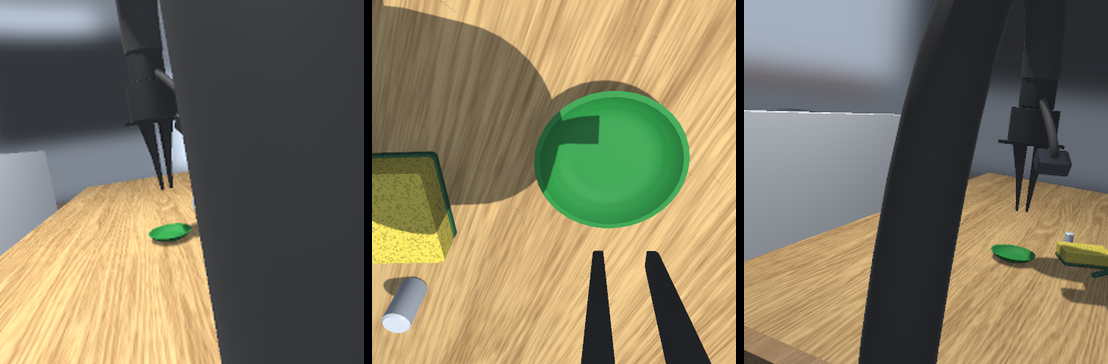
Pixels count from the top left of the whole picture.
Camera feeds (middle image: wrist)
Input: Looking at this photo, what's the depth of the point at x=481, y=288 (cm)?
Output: approximately 26.7 centimeters
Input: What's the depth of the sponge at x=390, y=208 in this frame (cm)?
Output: approximately 20.0 centimeters
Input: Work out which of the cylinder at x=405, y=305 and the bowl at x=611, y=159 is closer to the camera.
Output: the bowl
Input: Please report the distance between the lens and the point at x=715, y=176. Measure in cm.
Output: approximately 20.9 centimeters
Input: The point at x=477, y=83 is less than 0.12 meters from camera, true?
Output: no
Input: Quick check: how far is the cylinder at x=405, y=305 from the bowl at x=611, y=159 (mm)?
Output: approximately 162 millimeters
